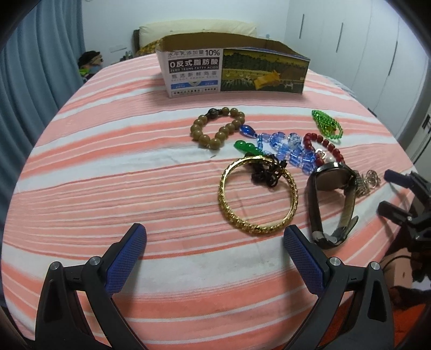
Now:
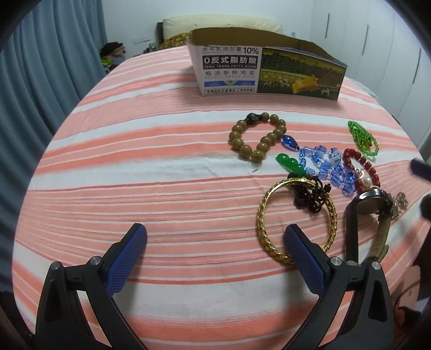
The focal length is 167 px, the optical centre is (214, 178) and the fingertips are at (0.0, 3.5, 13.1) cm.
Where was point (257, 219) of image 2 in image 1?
[219, 196]
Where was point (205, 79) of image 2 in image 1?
[172, 82]
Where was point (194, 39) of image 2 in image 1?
[165, 45]
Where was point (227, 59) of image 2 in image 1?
[191, 62]
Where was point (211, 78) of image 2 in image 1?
[176, 81]
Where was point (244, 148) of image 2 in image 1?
[203, 137]
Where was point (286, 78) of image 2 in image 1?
[248, 76]
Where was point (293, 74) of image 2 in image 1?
[255, 71]
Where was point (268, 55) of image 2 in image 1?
[228, 55]
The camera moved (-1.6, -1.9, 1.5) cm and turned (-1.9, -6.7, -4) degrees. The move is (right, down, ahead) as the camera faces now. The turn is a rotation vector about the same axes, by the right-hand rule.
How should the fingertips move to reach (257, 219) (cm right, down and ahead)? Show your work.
Same point in image 1: (219, 196)
Lens distortion: too large to triangulate
Depth ≈ 11.4 cm
Right of the camera ≈ 3.1 cm
Down from the camera ≈ 3.0 cm
Offset = (right, down, depth) - fingertips = (3.1, 3.0, 11.4) - (0.0, 3.5, 13.1) = (3.1, -0.5, -1.7) cm
Is that point where the fingertips would close? maybe
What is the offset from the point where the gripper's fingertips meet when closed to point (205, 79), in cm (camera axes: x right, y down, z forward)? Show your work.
Same point in image 1: (172, 82)
Lens distortion: too large to triangulate
Depth ≈ 20.4 cm
Right of the camera ≈ -1.2 cm
Down from the camera ≈ -13.8 cm
Offset = (right, down, depth) - fingertips = (-1.2, -13.8, 20.4) - (0.0, 3.5, 13.1) = (-1.2, -17.3, 7.3) cm
Is that point where the fingertips would close? no
